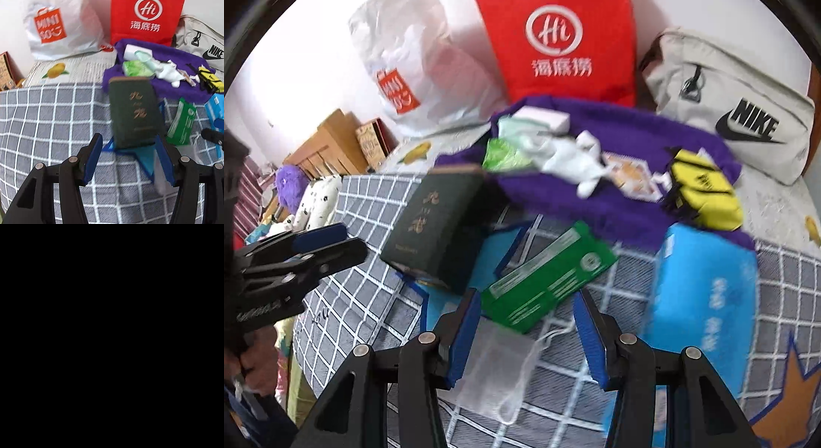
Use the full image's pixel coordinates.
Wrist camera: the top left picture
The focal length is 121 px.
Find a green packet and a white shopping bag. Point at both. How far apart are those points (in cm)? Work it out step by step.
Green packet: at (133, 68), depth ≈ 27.9 cm
White shopping bag: at (60, 22), depth ≈ 20.4 cm
Difference in the image plane ≈ 20.8 cm
Depth difference = 27.9 - 20.4 = 7.5 cm
Total distance = √(difference in the image plane² + depth difference²) = √(20.8² + 7.5²) = 22.1 cm
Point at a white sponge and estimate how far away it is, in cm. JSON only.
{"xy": [131, 51], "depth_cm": 31.7}
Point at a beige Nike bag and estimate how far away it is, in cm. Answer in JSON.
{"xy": [207, 45], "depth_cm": 35.6}
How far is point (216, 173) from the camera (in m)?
0.054
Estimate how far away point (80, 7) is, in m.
0.195
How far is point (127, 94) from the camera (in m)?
0.199
